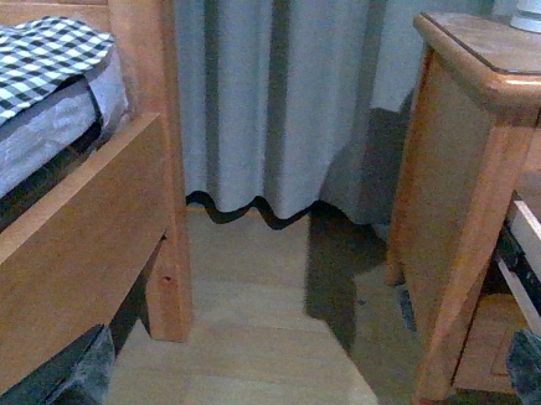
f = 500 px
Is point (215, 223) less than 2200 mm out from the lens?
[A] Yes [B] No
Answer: [A] Yes
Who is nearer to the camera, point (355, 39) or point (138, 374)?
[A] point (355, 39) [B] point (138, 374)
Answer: [B] point (138, 374)
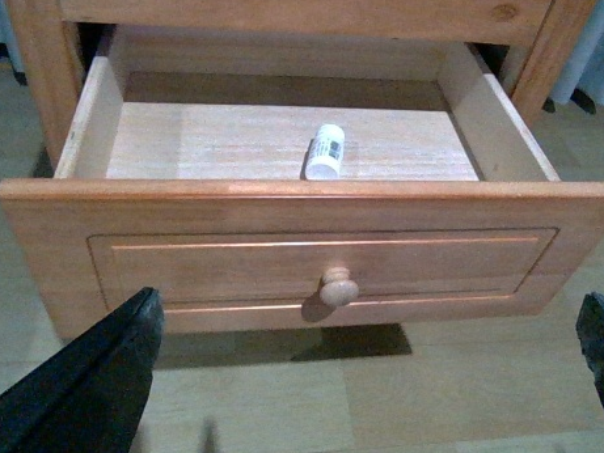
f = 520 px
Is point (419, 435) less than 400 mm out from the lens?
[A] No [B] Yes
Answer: [A] No
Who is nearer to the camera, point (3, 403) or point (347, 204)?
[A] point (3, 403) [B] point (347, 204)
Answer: [A] point (3, 403)
